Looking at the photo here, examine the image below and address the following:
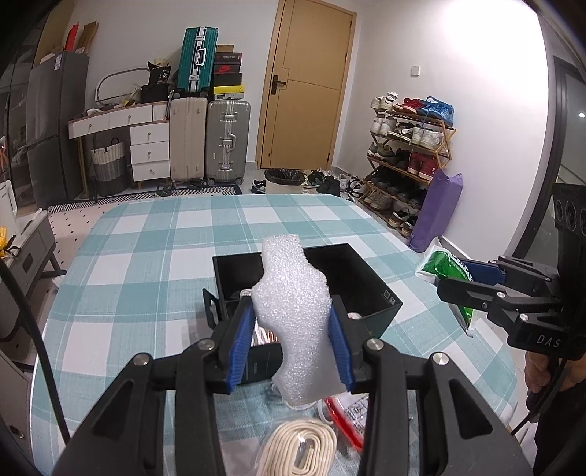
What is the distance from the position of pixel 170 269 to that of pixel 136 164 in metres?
1.705

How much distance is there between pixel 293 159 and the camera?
2430 millimetres

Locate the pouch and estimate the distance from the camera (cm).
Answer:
[445,267], 14.6 cm

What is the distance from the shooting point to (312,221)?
0.503m

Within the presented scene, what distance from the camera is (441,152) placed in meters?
1.180

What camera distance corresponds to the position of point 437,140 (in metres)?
1.106

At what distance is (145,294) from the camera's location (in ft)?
0.829

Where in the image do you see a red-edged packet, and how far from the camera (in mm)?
(348,417), 140 mm

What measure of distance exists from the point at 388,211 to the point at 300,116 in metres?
1.374

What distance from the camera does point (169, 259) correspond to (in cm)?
32.2

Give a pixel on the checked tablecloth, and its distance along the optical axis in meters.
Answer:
(147, 275), 0.283 meters

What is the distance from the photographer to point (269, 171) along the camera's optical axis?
131.3 cm

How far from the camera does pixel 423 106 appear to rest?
3.683 feet

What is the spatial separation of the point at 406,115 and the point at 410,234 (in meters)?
0.859

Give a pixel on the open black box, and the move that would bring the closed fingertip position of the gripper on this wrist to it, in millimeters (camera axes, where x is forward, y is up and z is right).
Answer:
(370, 289), offset (123, -20, 94)

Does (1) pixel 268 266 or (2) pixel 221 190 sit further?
(2) pixel 221 190

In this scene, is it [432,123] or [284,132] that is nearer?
[432,123]

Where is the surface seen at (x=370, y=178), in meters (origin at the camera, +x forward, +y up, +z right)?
(1.753, 0.543, 0.654)

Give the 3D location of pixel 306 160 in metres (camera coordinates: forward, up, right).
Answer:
(2.487, 0.964, 0.167)

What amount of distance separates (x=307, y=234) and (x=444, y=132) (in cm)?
131.2

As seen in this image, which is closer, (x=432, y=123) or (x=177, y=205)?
(x=177, y=205)
